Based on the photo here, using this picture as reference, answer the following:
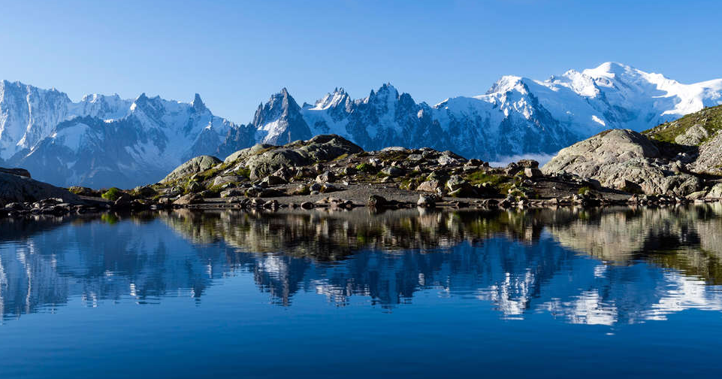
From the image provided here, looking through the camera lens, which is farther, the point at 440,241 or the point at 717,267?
the point at 440,241

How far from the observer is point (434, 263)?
4525cm

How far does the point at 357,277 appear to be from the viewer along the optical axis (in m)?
39.1

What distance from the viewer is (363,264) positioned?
1771 inches

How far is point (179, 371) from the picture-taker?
20.7 meters

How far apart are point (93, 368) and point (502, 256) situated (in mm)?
33985

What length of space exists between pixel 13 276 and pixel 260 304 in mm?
22027

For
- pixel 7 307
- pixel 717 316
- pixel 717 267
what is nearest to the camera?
pixel 717 316

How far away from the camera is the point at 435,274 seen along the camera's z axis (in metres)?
40.5

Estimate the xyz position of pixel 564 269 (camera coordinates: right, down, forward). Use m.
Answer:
(13.59, 5.35, 41.61)

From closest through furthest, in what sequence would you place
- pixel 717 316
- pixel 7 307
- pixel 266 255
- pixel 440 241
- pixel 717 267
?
pixel 717 316 < pixel 7 307 < pixel 717 267 < pixel 266 255 < pixel 440 241

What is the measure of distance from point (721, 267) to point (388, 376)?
3061 cm

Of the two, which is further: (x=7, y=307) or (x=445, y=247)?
(x=445, y=247)

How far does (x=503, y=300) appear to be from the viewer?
3178cm

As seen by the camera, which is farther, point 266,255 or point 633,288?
point 266,255

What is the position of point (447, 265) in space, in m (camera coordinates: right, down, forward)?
(6.09, 5.38, 43.96)

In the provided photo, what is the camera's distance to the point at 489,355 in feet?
71.8

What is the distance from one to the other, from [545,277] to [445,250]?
14334 millimetres

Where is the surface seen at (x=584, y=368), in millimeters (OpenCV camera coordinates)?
(7272, 5797, 20313)

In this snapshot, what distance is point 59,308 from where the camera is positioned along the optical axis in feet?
106

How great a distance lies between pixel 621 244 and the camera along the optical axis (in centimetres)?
5572

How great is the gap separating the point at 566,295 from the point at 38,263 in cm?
3993

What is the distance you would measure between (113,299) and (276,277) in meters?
10.0
